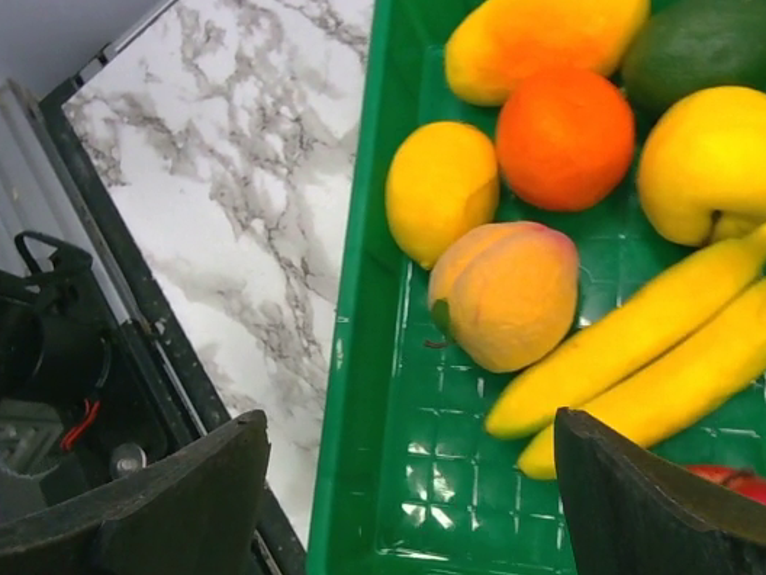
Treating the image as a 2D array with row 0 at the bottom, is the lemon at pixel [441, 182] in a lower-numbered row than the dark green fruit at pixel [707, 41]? yes
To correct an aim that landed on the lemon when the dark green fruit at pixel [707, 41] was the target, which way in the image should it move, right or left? right
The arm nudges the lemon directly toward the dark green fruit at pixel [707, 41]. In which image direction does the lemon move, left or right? right
